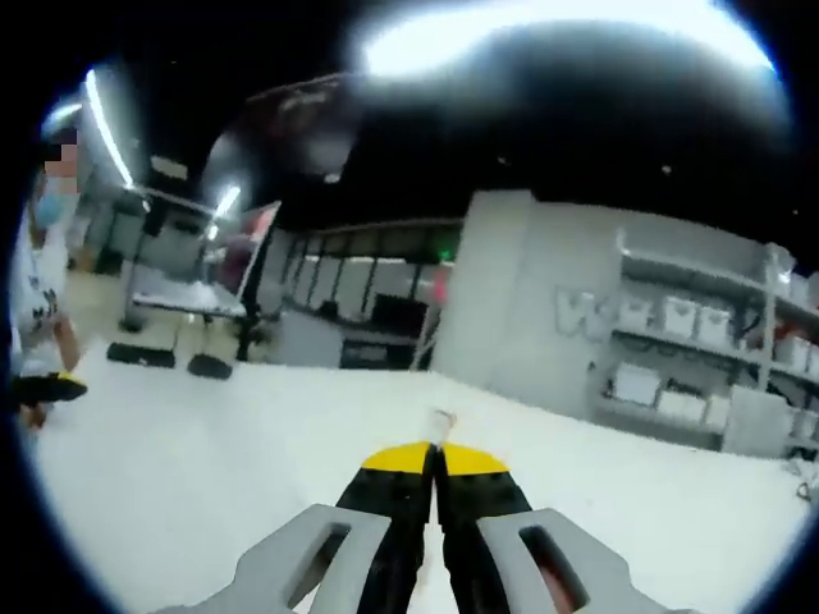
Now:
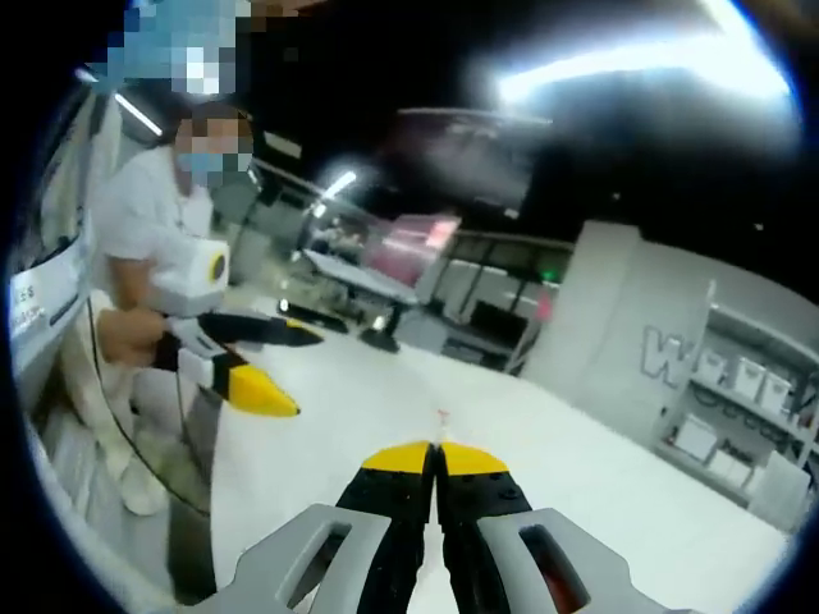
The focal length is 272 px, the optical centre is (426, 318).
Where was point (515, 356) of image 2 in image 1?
[421, 343]
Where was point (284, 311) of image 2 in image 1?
[108, 355]
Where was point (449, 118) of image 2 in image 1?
[282, 97]
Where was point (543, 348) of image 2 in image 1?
[446, 330]
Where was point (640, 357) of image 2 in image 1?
[553, 318]
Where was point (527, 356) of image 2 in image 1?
[434, 340]
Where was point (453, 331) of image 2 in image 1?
[350, 333]
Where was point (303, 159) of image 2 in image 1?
[190, 179]
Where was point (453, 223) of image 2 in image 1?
[274, 209]
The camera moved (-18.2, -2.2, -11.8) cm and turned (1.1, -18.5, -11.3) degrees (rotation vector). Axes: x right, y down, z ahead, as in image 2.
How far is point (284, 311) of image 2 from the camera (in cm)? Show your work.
In image 1: (108, 355)
Lens distortion: too large to triangulate
Estimated depth ≈ 52.3 cm
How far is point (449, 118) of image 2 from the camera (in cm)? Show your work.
In image 1: (282, 97)
Lens distortion: too large to triangulate
Estimated depth ≈ 72.1 cm
